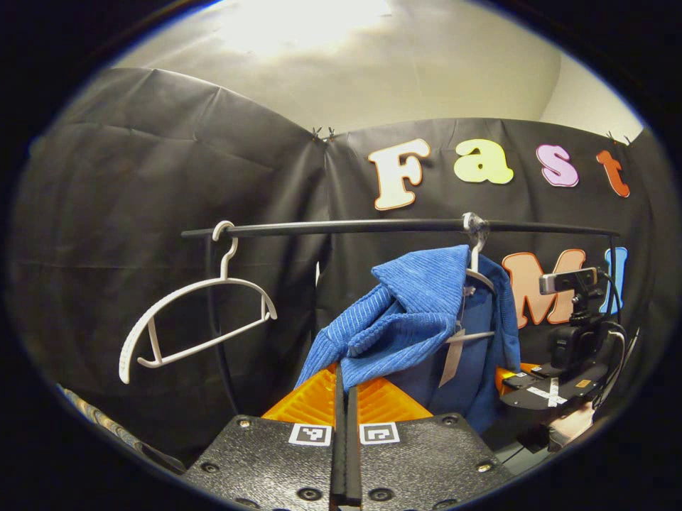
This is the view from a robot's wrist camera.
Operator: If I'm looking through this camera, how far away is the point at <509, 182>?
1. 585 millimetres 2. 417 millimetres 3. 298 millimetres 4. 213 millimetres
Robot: 1.
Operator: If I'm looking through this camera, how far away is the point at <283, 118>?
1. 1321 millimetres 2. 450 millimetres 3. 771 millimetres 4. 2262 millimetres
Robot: 3.
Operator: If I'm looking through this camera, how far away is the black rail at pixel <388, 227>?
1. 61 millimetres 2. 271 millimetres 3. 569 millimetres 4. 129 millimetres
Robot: 2.
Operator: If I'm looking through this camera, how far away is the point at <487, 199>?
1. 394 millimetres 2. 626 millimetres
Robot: 2.
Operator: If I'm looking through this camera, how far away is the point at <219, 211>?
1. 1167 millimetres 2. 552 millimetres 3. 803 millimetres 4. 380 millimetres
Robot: 2.
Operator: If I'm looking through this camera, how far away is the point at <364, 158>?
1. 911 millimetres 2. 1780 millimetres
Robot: 1.
